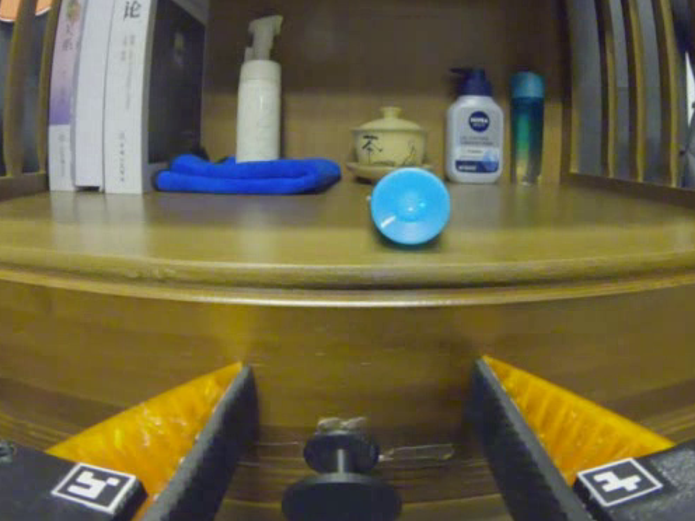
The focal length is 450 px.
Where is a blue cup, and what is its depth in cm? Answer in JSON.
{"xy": [409, 206], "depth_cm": 17.6}
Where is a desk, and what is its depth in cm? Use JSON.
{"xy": [237, 244], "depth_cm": 17.1}
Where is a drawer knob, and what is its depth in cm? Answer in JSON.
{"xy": [341, 485], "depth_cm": 10.1}
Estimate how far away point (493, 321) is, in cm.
13.9
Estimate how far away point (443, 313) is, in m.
0.138
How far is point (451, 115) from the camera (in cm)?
47.6
